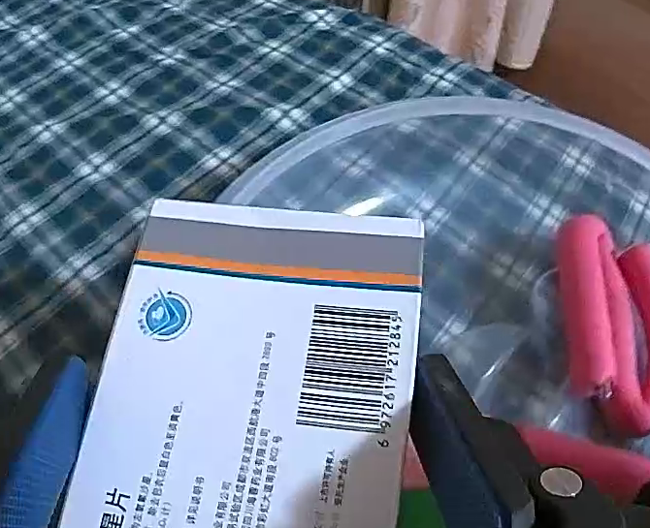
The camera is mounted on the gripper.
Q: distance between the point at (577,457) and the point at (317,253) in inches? 4.0 inches
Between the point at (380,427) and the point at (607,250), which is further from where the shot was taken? The point at (607,250)
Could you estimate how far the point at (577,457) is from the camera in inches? 6.2 inches
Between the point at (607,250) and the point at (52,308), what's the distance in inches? 8.0 inches
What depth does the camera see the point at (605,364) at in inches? 6.8 inches
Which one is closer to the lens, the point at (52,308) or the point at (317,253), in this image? The point at (317,253)
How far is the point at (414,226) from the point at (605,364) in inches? 3.6 inches
